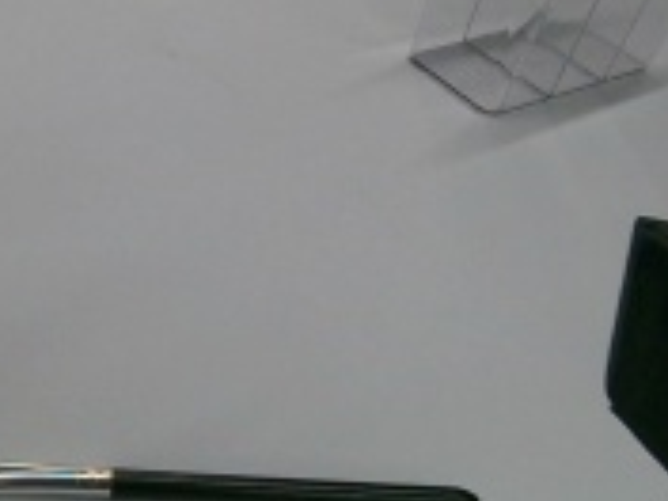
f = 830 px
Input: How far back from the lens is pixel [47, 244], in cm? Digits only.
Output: 27.8
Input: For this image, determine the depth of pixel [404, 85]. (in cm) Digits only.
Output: 41.2
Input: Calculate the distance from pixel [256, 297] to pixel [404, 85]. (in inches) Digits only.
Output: 6.7
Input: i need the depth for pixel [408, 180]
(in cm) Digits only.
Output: 35.6
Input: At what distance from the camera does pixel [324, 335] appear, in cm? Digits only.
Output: 28.1
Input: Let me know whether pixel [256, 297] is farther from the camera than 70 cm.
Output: no
